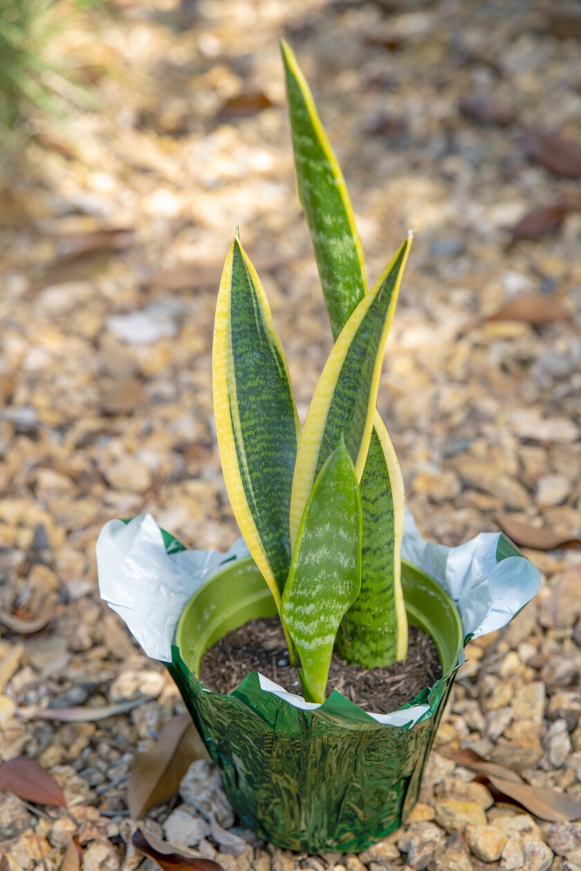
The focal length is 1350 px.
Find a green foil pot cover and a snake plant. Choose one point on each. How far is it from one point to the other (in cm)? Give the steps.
Green foil pot cover: pixel (288, 732), depth: about 59.9 cm
Snake plant: pixel (338, 443), depth: about 55.8 cm
Difference in the image plane: about 13.0 cm
Depth difference = 59.9 - 55.8 = 4.1 cm
Total distance = sqrt(difference in the image plane^2 + depth difference^2) = sqrt(13.0^2 + 4.1^2) = 13.6 cm
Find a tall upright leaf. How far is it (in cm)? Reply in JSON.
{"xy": [342, 301], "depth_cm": 59.1}
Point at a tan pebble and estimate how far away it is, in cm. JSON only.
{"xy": [458, 814], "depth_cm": 68.9}
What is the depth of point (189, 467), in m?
0.944
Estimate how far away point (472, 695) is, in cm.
75.8
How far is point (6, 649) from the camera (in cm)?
79.4
